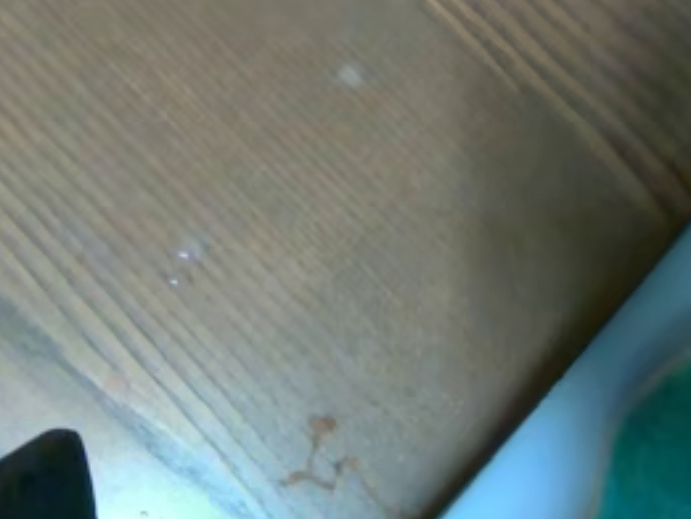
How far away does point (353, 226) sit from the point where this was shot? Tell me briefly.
Measured from the camera, point (353, 226) is 330 mm away.
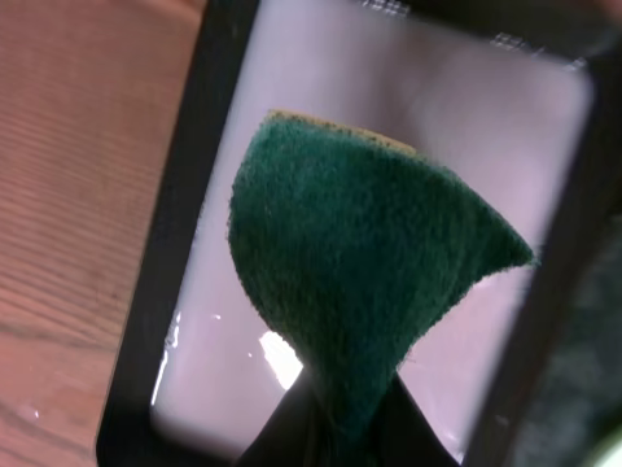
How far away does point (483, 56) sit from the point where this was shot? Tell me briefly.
Measured from the camera, point (483, 56) is 200 mm away.
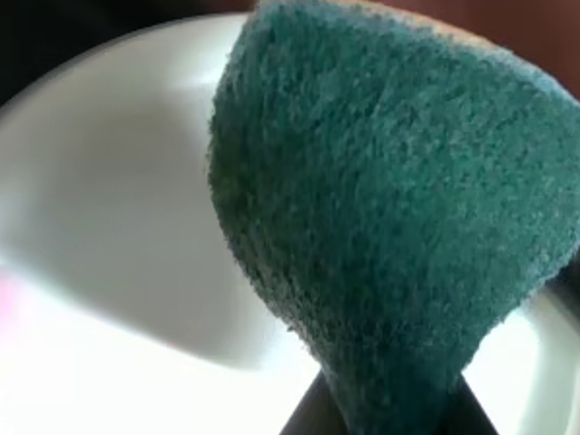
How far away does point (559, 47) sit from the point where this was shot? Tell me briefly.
Measured from the camera, point (559, 47) is 263 mm away.
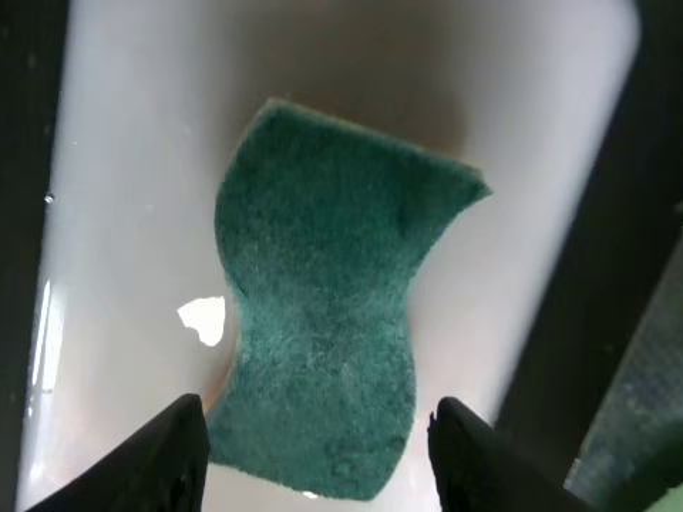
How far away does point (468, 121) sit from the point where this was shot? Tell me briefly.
Measured from the camera, point (468, 121) is 151 mm away.
